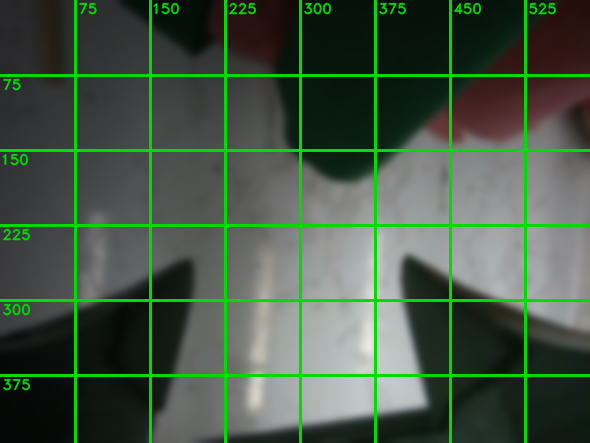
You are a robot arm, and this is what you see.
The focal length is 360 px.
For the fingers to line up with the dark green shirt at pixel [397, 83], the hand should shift 0.045m right.
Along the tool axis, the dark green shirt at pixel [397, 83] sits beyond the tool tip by 0.067m.
